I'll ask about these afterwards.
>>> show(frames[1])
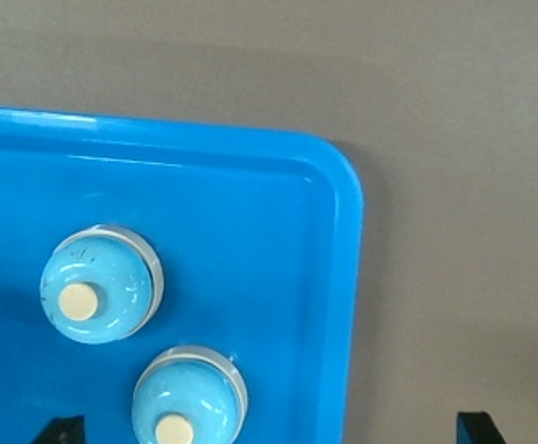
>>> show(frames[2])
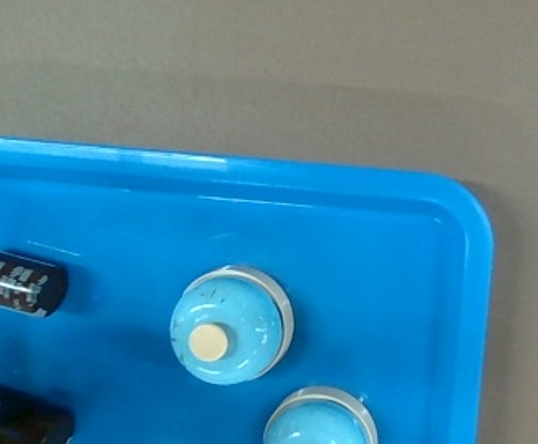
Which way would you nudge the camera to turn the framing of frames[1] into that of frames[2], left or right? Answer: Left.
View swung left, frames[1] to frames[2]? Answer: Yes.
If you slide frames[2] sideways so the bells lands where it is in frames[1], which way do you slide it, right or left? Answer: Left.
